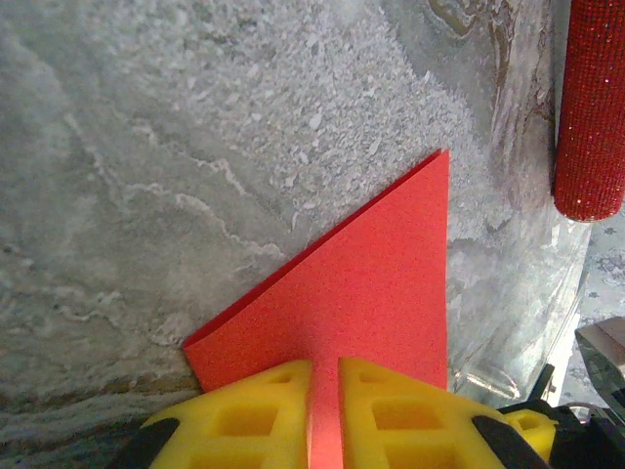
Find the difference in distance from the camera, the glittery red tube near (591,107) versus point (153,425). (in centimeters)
13.7
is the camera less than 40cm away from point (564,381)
Nope.
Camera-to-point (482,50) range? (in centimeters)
13.1
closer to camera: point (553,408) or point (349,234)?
point (349,234)
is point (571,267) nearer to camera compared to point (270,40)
Nope.
